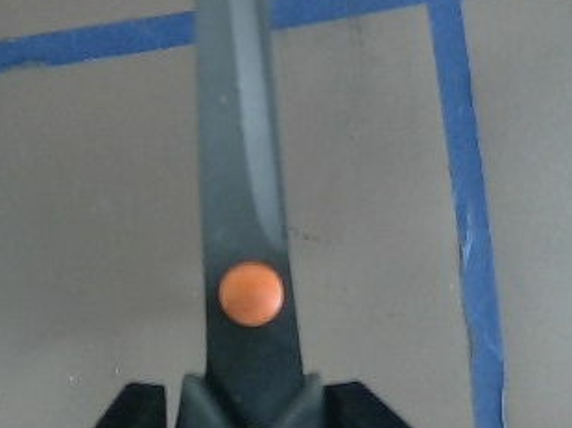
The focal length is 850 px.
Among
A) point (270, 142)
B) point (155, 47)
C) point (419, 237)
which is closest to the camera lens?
point (270, 142)

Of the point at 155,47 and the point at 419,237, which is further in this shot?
the point at 419,237

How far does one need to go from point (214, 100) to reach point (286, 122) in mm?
123

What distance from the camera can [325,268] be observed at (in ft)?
0.893

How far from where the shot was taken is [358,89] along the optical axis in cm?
26.3

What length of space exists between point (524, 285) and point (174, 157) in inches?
4.58

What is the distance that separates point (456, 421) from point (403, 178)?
81mm

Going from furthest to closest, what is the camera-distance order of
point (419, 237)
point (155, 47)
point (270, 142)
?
point (419, 237) → point (155, 47) → point (270, 142)

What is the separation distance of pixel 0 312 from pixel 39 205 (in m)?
0.037

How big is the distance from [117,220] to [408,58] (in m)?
0.102

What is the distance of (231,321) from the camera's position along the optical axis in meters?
0.139

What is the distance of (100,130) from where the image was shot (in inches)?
10.11

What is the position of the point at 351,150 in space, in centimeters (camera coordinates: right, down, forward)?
(2.0, -2.0, 26.7)

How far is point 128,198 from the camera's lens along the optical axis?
261mm

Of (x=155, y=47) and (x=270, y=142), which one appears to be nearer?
(x=270, y=142)

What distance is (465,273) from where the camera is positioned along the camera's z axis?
27.7 centimetres

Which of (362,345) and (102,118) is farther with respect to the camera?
(362,345)

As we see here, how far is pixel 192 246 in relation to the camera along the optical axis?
0.264m

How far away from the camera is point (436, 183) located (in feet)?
0.890

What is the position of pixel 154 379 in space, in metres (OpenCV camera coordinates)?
(-0.042, 0.053, 0.273)

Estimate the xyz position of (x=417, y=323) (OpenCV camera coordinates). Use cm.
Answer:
(4.1, 3.4, 27.9)

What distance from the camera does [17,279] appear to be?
0.860ft

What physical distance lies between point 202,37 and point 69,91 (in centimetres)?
12.3
